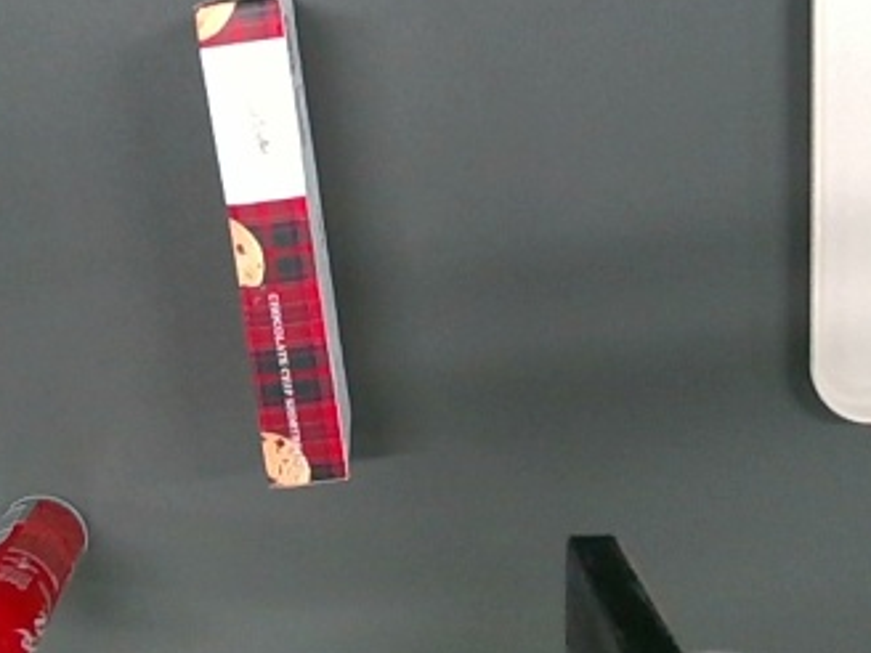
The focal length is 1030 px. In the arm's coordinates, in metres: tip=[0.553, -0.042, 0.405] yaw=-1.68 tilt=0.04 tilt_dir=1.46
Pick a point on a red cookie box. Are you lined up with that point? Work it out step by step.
Red cookie box: at (277, 240)
Going straight down, the gripper lands at: (333, 189)
Offset right in the image ≈ -0.024 m
Offset up in the image ≈ -0.012 m
Image right, in the arm's axes = (cos(yaw), sin(yaw)) = (cos(-1.68), sin(-1.68)) = (-0.109, -0.994)
Image up, in the arm's axes = (-sin(yaw), cos(yaw)) = (0.994, -0.109)
Move = offset right × image right + offset up × image up = -0.024 × (-0.109, -0.994) + (-0.012) × (0.994, -0.109) = (-0.009, 0.025) m
Goal = tip + move = (0.553, -0.042) + (-0.009, 0.025) = (0.544, -0.017) m
Length of the move = √((-0.009)² + 0.025²) = 0.027 m
Lined up (within 0.02 m)? 0.027 ≥ 0.02, so no
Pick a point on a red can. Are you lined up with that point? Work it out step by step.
Red can: at (14, 606)
Going straight down, the gripper lands at: (333, 189)
Offset right in the image ≈ -0.150 m
Offset up in the image ≈ -0.183 m
Image right, in the arm's axes = (cos(yaw), sin(yaw)) = (cos(-1.68), sin(-1.68)) = (-0.109, -0.994)
Image up, in the arm's axes = (-sin(yaw), cos(yaw)) = (0.994, -0.109)
Move = offset right × image right + offset up × image up = -0.150 × (-0.109, -0.994) + (-0.183) × (0.994, -0.109) = (-0.166, 0.169) m
Goal = tip + move = (0.553, -0.042) + (-0.166, 0.169) = (0.387, 0.127) m
Length of the move = √((-0.166)² + 0.169²) = 0.237 m
Lined up (within 0.02 m)? 0.237 ≥ 0.02, so no
